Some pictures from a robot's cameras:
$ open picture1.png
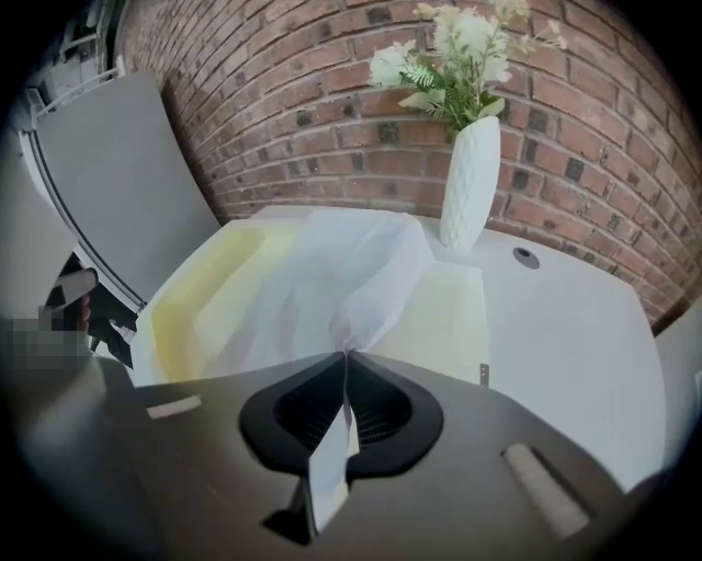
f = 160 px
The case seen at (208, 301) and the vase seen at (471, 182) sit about 0.462m from each other.
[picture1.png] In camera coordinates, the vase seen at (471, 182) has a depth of 0.173m.
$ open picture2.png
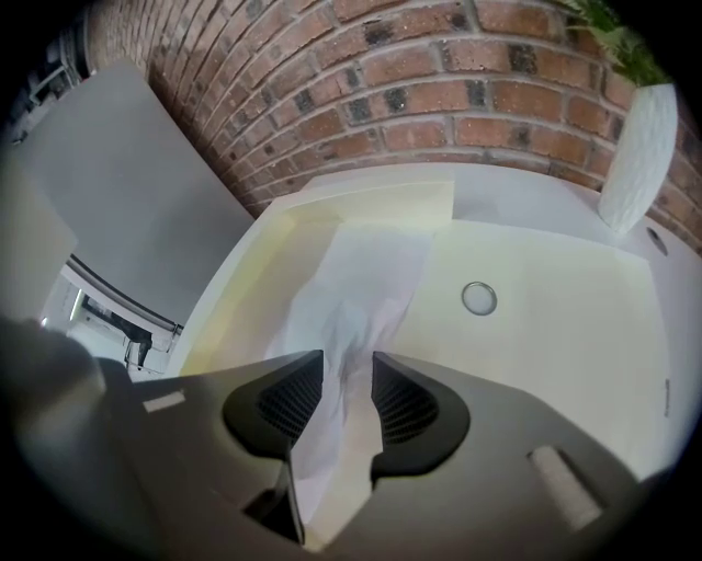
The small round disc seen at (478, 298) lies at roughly 0.110m from the camera.
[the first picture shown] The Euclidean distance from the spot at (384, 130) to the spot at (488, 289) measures 0.331m.
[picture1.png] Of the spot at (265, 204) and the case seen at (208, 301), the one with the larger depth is the spot at (265, 204).
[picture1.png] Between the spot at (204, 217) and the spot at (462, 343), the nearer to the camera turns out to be the spot at (462, 343).
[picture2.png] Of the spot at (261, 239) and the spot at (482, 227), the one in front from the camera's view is the spot at (482, 227).
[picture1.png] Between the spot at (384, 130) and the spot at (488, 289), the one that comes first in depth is the spot at (488, 289).
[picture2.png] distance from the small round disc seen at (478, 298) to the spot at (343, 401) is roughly 0.129m
